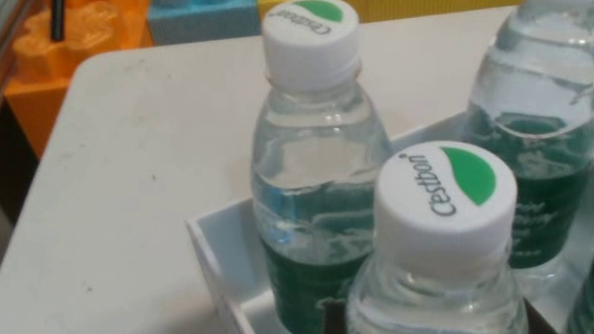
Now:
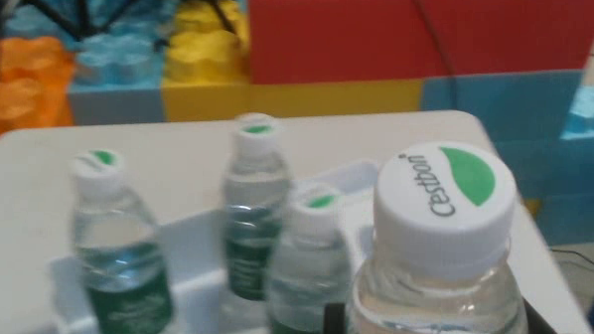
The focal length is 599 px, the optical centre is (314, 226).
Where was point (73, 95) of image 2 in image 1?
[154, 21]
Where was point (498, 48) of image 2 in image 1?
out of view
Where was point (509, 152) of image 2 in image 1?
out of view
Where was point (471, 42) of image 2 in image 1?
out of view
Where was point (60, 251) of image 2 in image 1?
[188, 204]
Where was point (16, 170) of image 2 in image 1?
[110, 101]
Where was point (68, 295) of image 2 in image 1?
[225, 265]
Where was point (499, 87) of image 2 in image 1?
out of view
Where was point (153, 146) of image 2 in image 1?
hidden
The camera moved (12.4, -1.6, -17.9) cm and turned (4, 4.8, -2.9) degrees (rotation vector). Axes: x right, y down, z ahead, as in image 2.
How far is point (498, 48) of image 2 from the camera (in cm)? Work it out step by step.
In image 1: out of view, so can't triangulate
Depth ≈ 103.3 cm
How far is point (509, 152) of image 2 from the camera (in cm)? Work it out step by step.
In image 1: out of view, so can't triangulate
Depth ≈ 120.8 cm
